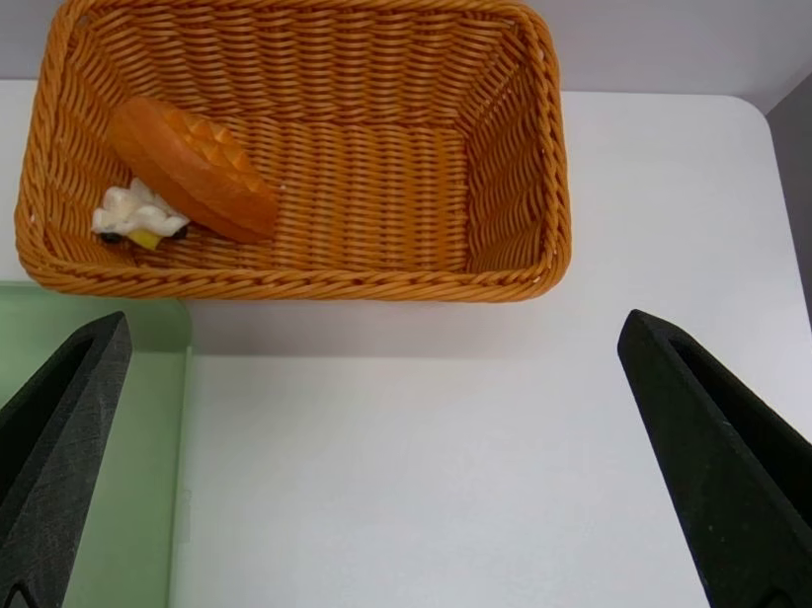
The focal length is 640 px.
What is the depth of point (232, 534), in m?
0.38
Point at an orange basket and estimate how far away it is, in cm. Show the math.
Position in the image: (293, 286)
Edge pixels: (26, 151), (565, 151)
Apparent size = 565 − 26 = 539 px
Actual size ≈ 29.8 cm
Distance from the camera = focal length × actual size ÷ apparent size = 640 × 29.8 ÷ 539 = 35.4 cm
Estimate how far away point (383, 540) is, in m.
0.38
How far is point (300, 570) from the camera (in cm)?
37.3
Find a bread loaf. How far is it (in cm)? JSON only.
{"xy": [196, 167], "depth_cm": 36.5}
